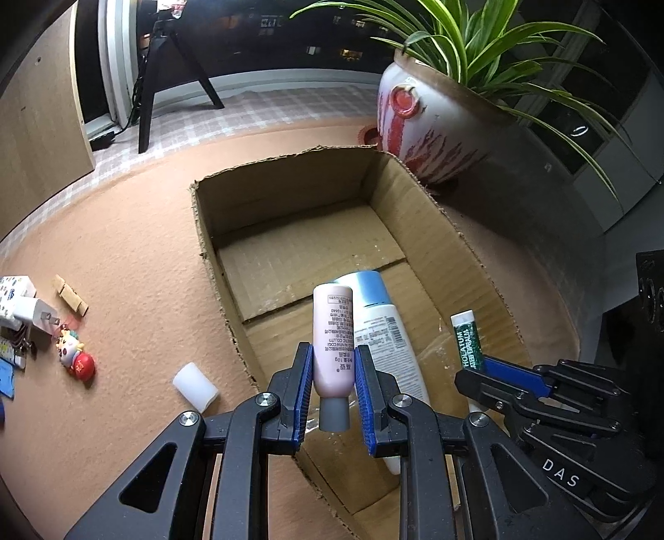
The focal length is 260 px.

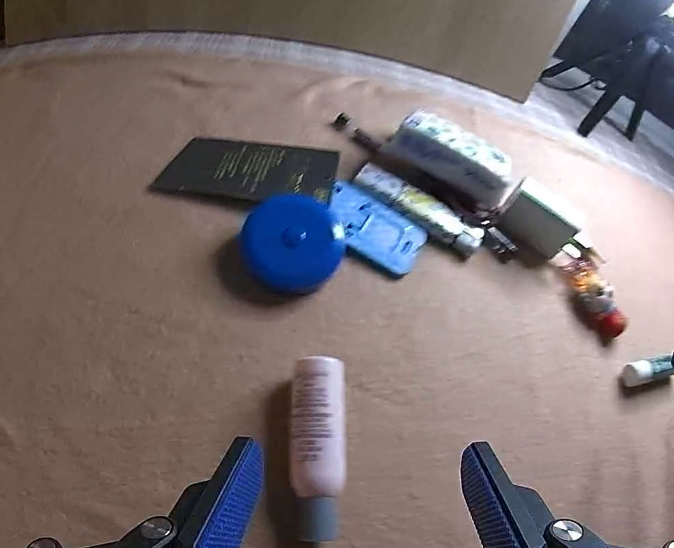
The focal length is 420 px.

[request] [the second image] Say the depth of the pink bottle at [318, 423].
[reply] 5.8 inches, roughly.
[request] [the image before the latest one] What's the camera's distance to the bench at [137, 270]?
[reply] I'd say 6.7 inches.
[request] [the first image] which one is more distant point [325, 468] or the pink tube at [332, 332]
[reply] My answer is point [325, 468].
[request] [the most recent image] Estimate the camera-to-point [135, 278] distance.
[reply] Around 7.2 inches.
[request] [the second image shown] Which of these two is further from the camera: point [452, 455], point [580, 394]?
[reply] It would be point [580, 394].
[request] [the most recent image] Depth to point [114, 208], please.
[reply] Estimated at 7.9 inches.
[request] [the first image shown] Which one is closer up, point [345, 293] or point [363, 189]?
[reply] Should be point [345, 293].
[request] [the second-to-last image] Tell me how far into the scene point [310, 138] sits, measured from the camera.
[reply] I'd say 11.5 inches.
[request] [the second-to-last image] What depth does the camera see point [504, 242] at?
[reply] The camera is 11.8 inches from point [504, 242].
